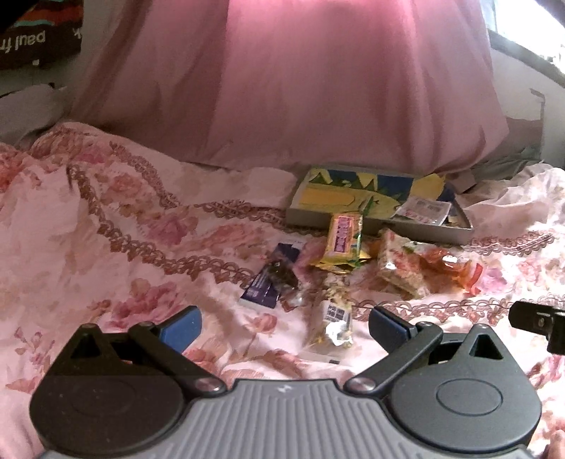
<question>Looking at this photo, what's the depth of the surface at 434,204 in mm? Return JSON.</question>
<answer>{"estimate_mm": 503}</answer>
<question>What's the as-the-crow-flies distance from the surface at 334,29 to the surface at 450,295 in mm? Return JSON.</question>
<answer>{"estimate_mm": 711}</answer>
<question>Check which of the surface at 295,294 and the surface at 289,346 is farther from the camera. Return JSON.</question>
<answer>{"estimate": "surface at 295,294"}</answer>
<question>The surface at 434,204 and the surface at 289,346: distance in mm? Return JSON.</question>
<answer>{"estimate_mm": 452}</answer>
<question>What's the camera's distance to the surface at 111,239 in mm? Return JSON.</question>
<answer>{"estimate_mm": 400}</answer>
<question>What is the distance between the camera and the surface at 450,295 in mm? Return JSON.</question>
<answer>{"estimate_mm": 317}</answer>
